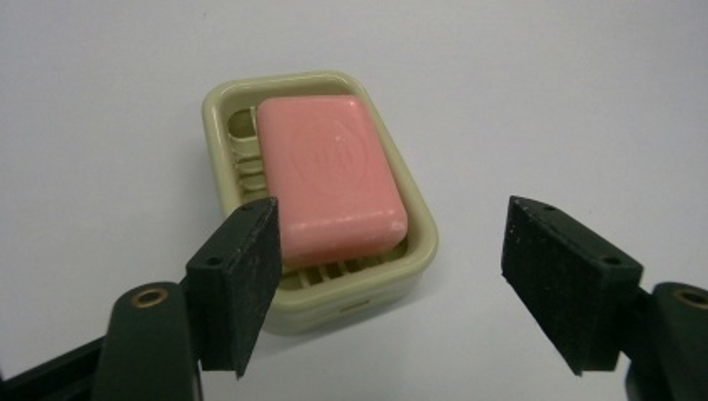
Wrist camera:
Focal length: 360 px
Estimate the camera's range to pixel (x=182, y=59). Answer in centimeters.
22.9
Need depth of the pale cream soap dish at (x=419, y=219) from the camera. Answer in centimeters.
15.8
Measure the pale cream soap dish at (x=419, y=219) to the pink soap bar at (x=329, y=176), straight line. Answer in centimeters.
4.4
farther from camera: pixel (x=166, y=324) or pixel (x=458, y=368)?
pixel (x=458, y=368)
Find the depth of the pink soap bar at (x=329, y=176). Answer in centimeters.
14.7
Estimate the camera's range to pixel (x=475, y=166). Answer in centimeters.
22.3
